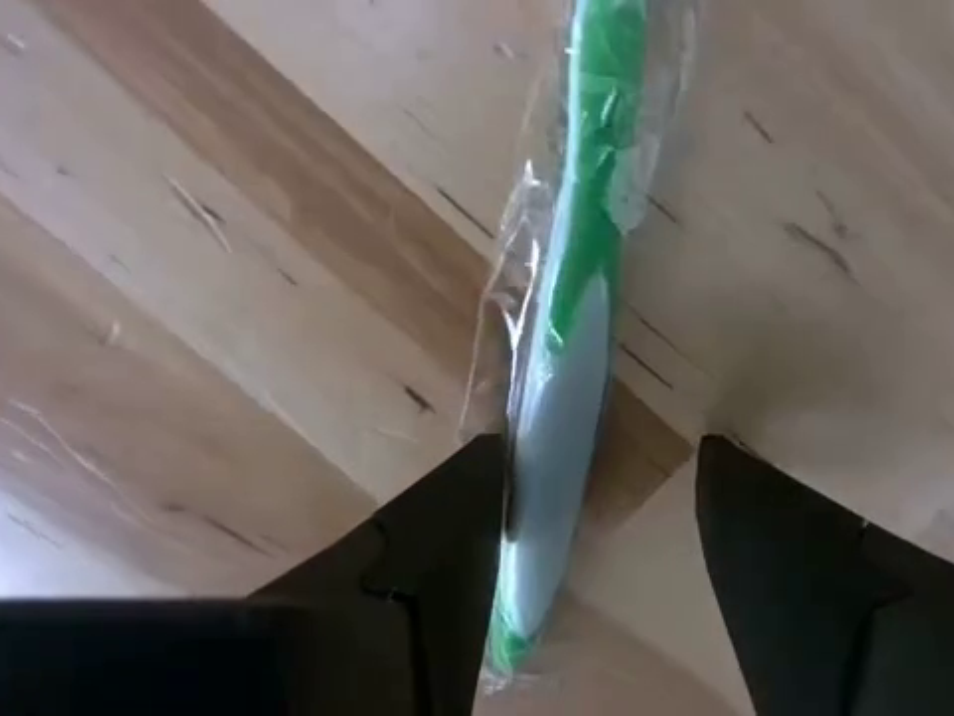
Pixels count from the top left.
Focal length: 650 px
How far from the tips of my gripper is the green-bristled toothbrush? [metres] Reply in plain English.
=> 0.034 m, roughly.
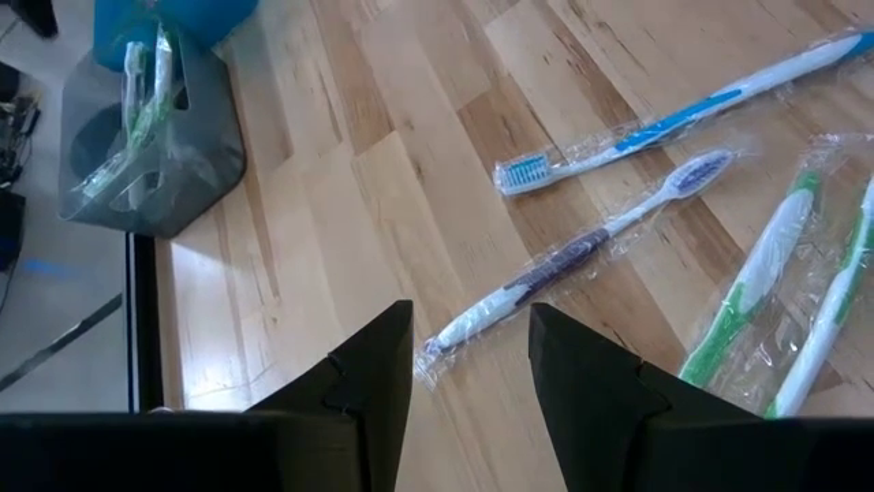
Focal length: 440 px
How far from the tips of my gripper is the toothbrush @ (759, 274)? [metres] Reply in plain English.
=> 0.153 m, roughly.
